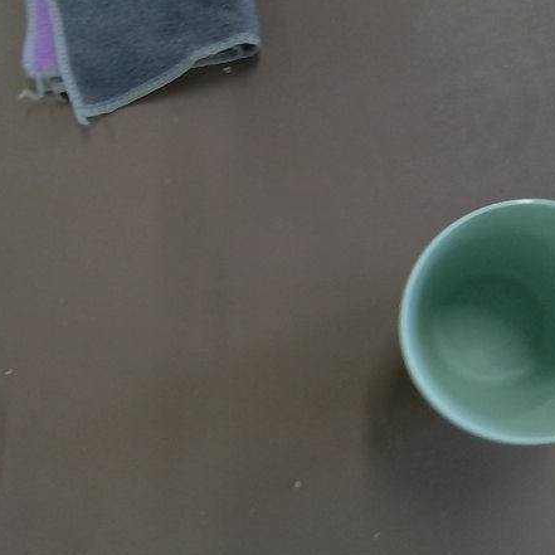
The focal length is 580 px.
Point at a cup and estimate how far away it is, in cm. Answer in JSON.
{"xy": [531, 315], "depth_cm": 25.8}
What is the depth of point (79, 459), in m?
0.295
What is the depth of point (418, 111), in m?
0.279
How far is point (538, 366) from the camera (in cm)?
25.3
